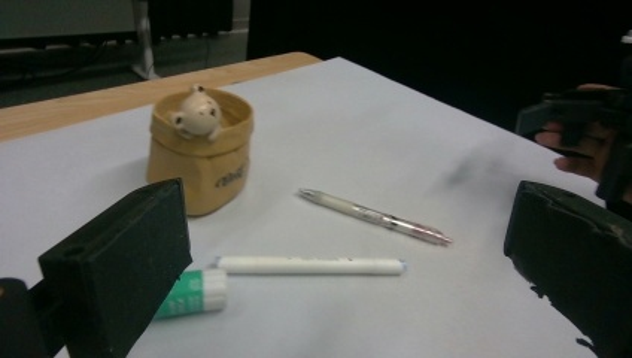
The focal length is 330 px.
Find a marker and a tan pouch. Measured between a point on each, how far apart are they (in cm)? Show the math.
Marker: at (242, 264), depth ≈ 22.7 cm
Tan pouch: at (209, 164), depth ≈ 23.7 cm
Gap in the image plane ≈ 7.5 cm
Depth gap = 23.7 - 22.7 = 1.0 cm
Straight-line distance = √(gap in the image plane² + depth gap²) = √(7.5² + 1.0²) = 7.6 cm
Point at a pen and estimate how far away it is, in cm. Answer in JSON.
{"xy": [424, 233], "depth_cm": 29.9}
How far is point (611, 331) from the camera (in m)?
0.060
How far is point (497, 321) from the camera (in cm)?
24.6
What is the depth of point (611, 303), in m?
0.060
